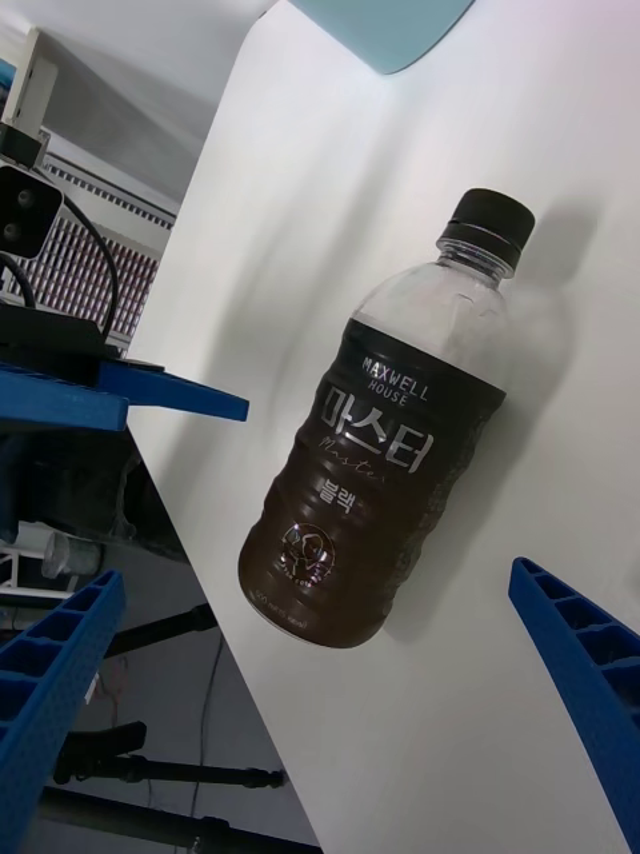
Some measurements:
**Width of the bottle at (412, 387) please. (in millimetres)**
Around 66 mm, I'd say.

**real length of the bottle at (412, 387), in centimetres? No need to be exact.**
Best guess, 18 cm.

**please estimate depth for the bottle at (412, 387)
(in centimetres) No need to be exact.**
About 18 cm from the camera.

